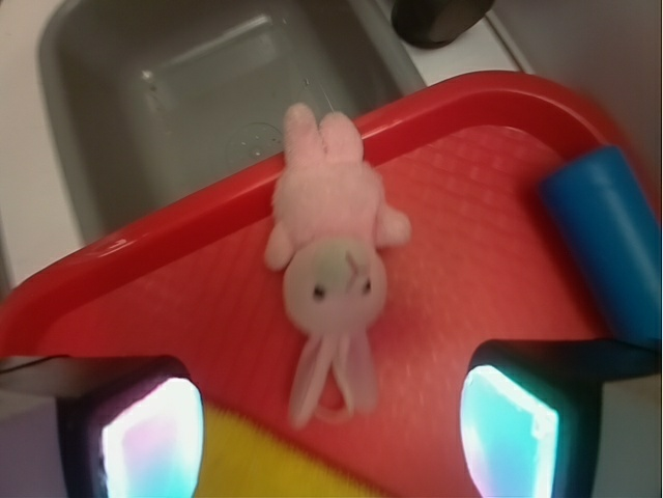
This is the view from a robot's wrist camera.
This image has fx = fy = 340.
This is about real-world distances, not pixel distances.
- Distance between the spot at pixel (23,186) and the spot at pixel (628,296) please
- My estimate is 34.5 cm.
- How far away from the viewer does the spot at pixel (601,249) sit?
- I'd say 13.9 cm.
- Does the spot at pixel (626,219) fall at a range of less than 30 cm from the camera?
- yep
